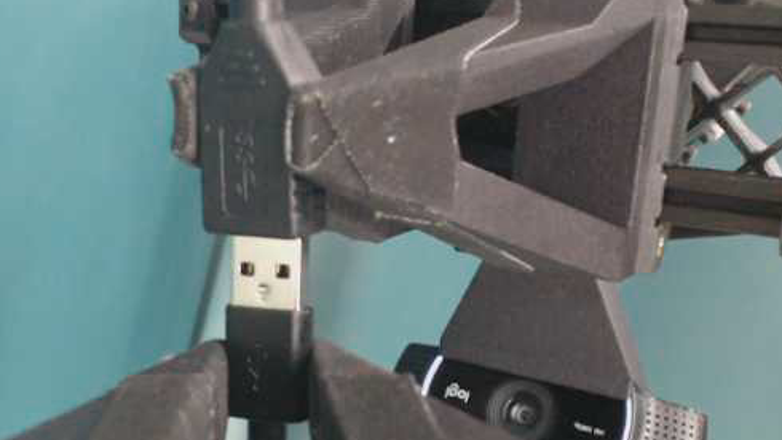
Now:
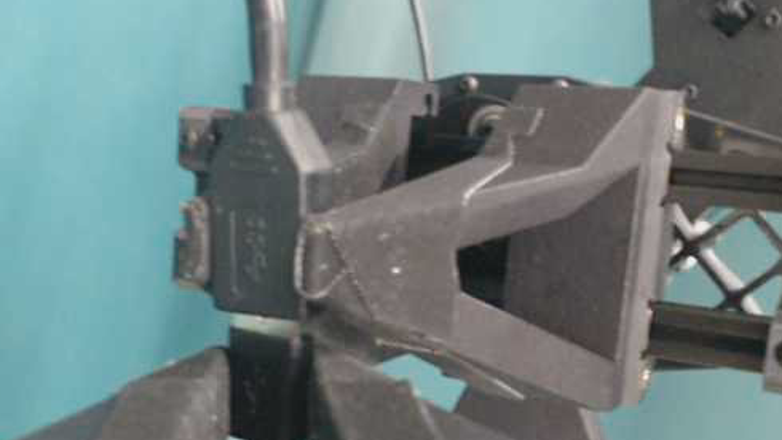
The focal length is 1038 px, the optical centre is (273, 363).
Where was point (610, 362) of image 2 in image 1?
[622, 230]
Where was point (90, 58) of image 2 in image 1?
out of view
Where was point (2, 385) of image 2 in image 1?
out of view
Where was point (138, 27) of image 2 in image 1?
out of view
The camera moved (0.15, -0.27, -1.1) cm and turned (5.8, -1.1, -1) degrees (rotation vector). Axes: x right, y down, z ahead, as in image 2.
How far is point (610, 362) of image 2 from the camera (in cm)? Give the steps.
Match in image 1: (622, 230)
Lens distortion: small
With the camera's turn undone = (622, 230) rotated by (-5.8, 1.1, 1) degrees = (643, 342)
Parallax in x = 643 - 610 = 33 px
Pixels from centre = 643 - 273 = 370 px
Depth = (focal length * move right - pixels from centre * move ahead) / parallax = (1038 * 0.15 - 370 * (-1.1)) / 33 = (155.7 - (-407)) / 33 = 562.7 / 33 = 17.1 cm
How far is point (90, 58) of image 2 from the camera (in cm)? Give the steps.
Match in image 1: out of view, so can't triangulate
Depth ≈ 38.5 cm
